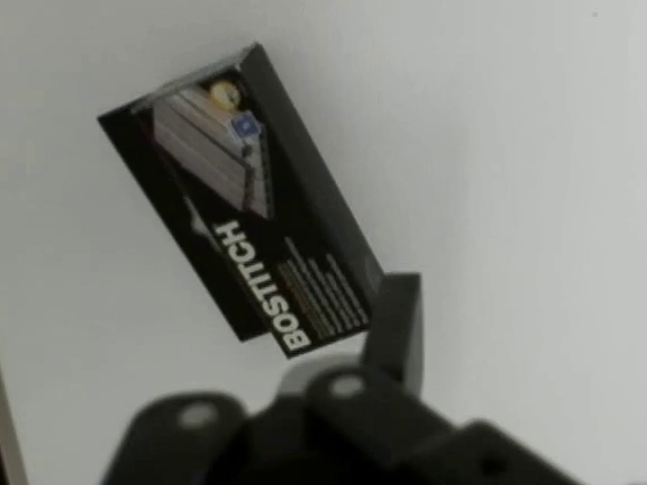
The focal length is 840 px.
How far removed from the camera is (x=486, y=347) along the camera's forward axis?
0.35 meters

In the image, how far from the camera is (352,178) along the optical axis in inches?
12.83

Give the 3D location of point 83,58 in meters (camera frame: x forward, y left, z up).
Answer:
(0.328, 0.086, 0.068)

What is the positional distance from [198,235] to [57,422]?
13.3cm

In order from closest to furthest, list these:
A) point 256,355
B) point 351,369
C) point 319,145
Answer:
point 351,369
point 319,145
point 256,355

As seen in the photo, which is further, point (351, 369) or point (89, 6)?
point (89, 6)

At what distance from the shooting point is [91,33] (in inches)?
12.69

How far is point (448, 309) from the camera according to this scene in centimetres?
34.5

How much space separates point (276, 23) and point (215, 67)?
28mm

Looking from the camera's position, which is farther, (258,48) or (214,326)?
(214,326)

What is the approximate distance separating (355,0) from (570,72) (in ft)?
0.26

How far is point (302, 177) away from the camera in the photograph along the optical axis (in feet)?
0.98

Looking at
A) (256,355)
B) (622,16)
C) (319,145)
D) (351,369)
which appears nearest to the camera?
(351,369)

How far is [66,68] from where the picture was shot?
332 mm

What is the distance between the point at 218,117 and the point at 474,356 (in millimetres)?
148

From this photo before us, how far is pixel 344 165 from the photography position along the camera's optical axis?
324mm

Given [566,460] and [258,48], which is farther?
[566,460]

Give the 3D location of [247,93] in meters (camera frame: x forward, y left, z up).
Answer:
(0.287, 0.024, 0.050)

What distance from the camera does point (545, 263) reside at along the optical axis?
325 mm

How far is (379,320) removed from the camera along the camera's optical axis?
0.14m

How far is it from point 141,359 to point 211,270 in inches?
2.44

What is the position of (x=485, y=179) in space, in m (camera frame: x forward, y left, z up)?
(0.313, -0.061, 0.024)
